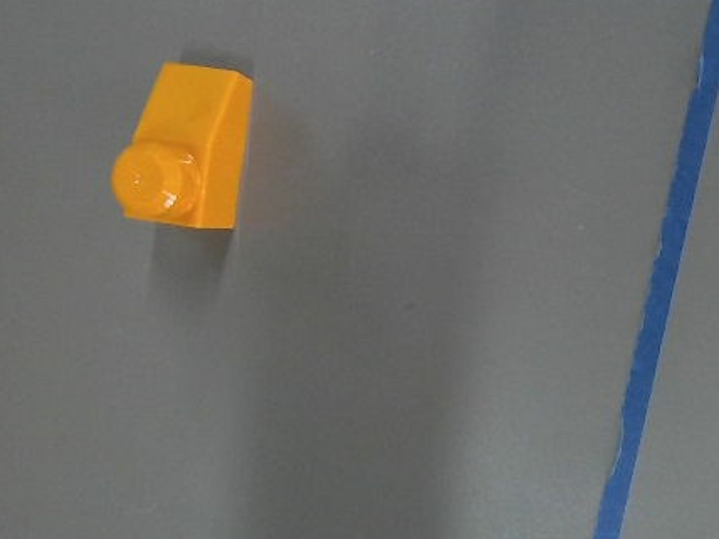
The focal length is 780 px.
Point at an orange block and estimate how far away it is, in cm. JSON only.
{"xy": [178, 172], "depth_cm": 28.1}
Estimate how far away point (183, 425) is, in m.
0.336
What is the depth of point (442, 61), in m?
0.315
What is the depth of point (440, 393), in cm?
32.2
